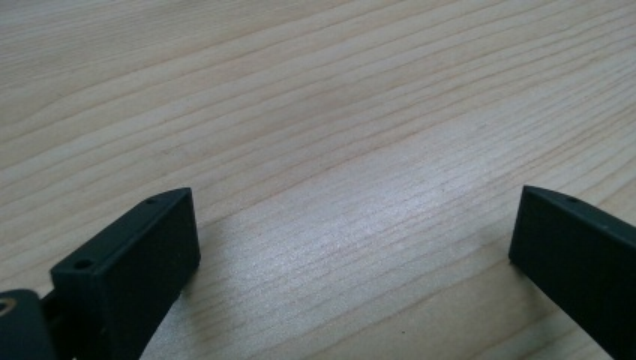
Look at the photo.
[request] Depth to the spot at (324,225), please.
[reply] Approximately 0.132 m
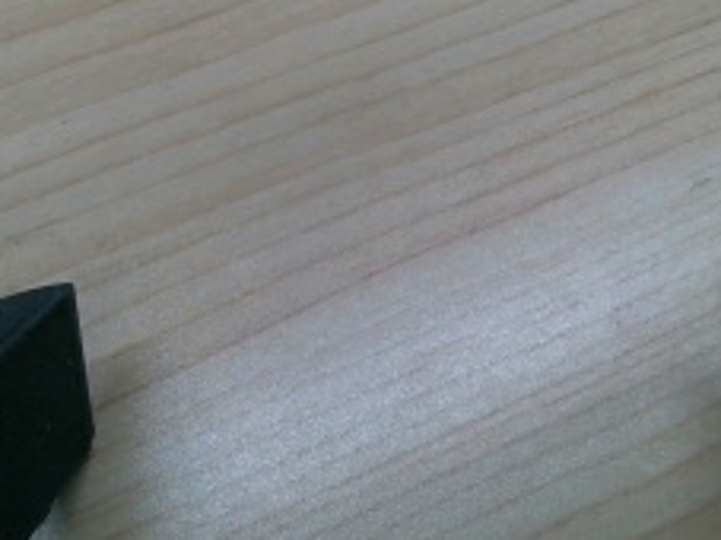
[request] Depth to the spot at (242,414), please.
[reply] Approximately 0.128 m
